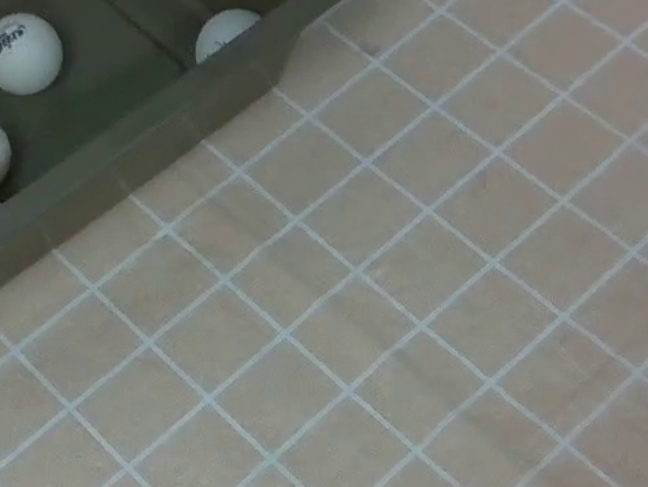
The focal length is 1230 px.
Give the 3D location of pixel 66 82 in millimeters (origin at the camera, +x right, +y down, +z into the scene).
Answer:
(-131, -83, 630)

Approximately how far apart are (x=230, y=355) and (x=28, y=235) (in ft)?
0.348

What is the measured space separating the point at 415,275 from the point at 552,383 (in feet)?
0.253

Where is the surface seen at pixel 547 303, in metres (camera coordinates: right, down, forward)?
(0.099, 0.028, 0.582)

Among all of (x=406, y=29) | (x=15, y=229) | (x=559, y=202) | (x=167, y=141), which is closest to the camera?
(x=15, y=229)

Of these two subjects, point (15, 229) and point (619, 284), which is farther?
point (619, 284)

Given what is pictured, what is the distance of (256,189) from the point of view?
1.983ft

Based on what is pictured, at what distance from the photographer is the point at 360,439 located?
53.9 cm

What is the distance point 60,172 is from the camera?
0.494 metres

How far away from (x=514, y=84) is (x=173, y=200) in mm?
182

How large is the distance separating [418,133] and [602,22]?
118 millimetres

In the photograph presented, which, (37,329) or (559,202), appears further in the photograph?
(559,202)

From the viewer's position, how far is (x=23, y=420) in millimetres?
530

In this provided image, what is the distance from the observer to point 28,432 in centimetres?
52.7

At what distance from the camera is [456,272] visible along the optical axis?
0.588 meters

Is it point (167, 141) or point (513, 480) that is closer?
point (513, 480)

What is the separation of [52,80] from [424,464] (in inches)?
10.58

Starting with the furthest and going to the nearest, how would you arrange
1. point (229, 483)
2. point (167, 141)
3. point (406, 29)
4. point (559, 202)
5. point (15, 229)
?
1. point (406, 29)
2. point (559, 202)
3. point (167, 141)
4. point (229, 483)
5. point (15, 229)

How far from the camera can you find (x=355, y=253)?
58.9cm

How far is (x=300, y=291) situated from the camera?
57.6 centimetres

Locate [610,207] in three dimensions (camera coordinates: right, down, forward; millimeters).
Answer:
(131, -16, 612)

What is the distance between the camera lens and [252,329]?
563 millimetres

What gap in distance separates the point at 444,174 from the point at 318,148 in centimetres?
6.1
